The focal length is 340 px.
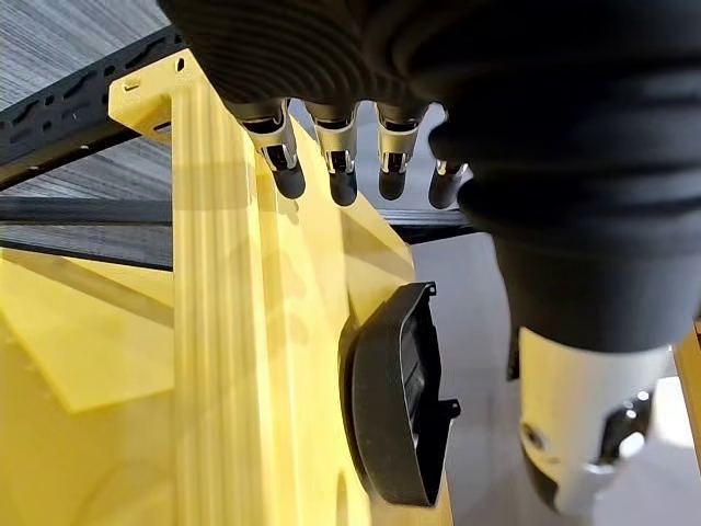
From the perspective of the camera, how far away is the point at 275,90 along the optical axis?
85mm

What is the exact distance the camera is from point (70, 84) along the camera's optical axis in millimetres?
227

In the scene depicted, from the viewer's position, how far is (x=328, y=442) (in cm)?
19.1

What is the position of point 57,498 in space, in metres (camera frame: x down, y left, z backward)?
(0.227, 0.316, -0.359)

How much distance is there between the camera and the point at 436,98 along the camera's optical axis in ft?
0.201

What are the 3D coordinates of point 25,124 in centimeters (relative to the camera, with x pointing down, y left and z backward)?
(-11.2, 23.2, -23.8)

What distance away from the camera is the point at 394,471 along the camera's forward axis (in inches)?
8.43

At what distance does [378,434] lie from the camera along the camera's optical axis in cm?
21.3

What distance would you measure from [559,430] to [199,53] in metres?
0.111

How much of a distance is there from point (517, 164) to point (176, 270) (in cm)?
16.0

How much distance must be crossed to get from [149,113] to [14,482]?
391mm

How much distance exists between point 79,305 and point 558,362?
532mm

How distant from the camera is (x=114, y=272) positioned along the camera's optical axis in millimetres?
481

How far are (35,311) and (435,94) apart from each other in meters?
0.504

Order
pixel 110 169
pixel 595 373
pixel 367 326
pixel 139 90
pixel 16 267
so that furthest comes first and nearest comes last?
pixel 110 169, pixel 16 267, pixel 367 326, pixel 139 90, pixel 595 373

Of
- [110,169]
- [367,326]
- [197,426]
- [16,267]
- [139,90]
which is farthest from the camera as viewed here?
[110,169]

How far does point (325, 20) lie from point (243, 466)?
5.98 inches

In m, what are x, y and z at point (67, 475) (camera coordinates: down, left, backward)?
(0.210, 0.317, -0.374)

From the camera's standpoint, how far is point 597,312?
0.057m

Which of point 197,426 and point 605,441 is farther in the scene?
point 197,426

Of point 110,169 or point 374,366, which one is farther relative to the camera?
point 110,169

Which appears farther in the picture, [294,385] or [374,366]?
[374,366]

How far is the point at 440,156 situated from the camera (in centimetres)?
6.7
